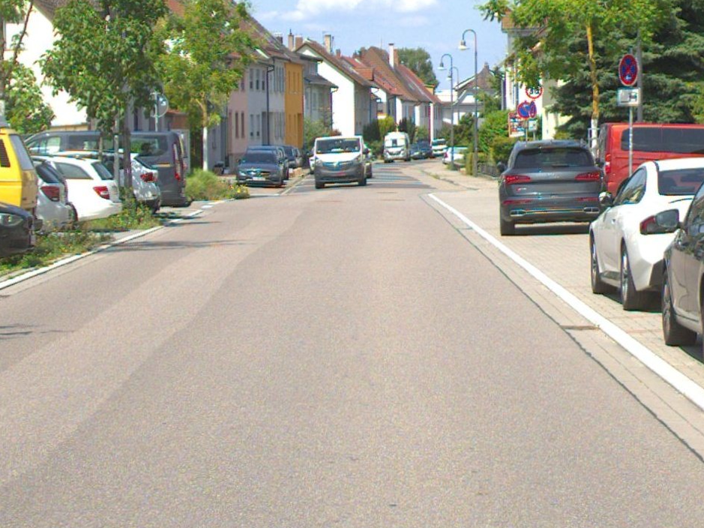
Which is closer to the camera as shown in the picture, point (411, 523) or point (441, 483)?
point (411, 523)

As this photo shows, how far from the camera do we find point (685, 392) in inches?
641

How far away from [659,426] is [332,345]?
19.7 ft

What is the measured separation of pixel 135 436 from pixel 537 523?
12.1 ft

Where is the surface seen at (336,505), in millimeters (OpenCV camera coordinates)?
(-68, 1036, 11132)

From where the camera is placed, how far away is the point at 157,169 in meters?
55.8

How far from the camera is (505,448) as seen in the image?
1315 centimetres

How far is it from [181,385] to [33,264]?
680 inches

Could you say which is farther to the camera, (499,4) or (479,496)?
(499,4)

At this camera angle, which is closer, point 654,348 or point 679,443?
point 679,443

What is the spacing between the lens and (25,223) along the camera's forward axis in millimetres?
33838

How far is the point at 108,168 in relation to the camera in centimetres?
4870

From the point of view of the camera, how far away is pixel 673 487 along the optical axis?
11643 mm

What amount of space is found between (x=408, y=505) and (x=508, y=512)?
43cm

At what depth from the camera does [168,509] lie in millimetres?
10971

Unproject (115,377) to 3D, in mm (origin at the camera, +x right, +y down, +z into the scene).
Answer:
(-1587, 758, 17334)

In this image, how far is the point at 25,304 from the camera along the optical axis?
2585 centimetres

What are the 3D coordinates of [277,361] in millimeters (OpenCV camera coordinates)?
(-537, 694, 18395)

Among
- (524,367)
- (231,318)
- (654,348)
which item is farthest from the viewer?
(231,318)

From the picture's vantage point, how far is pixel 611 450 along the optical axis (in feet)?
43.2

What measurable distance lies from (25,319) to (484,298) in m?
4.91

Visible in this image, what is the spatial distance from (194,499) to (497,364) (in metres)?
7.20

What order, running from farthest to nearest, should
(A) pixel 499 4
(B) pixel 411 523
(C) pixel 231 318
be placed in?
(A) pixel 499 4, (C) pixel 231 318, (B) pixel 411 523
